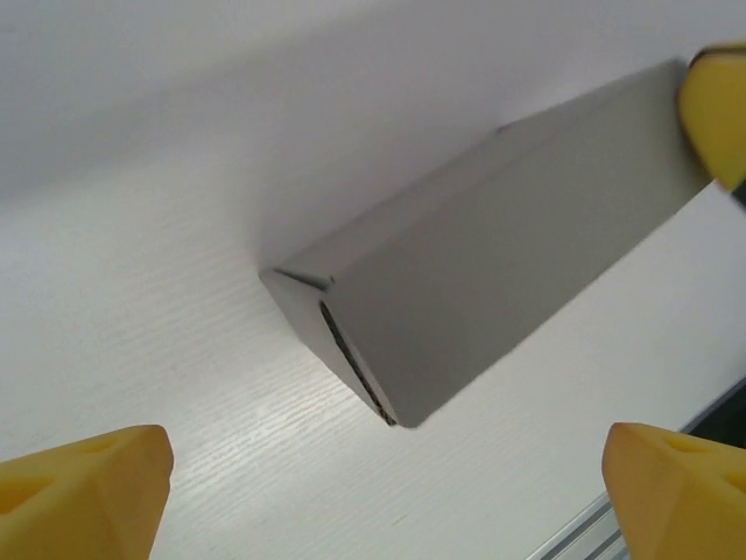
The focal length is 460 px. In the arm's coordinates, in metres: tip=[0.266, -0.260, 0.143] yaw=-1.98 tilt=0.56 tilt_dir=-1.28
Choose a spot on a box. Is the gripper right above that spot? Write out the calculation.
Box: pixel (413, 298)
Spot straight below the gripper: (258, 330)
Gap right in the picture ≈ 0.019 m
Gap up in the picture ≈ 0.028 m
Picture right, in the arm's axes = (cos(yaw), sin(yaw)) = (cos(-1.98), sin(-1.98)) = (-0.398, -0.917)
Picture up, in the arm's axes = (-sin(yaw), cos(yaw)) = (0.917, -0.398)
Move = gap right × picture right + gap up × picture up = 0.019 × (-0.398, -0.917) + 0.028 × (0.917, -0.398) = (0.018, -0.029) m
Target = tip + move = (0.266, -0.260) + (0.018, -0.029) = (0.284, -0.289) m
Distance to move = √(0.018² + (-0.029)²) = 0.034 m
Lined up (within 0.02 m)? 0.034 ≥ 0.02, so no
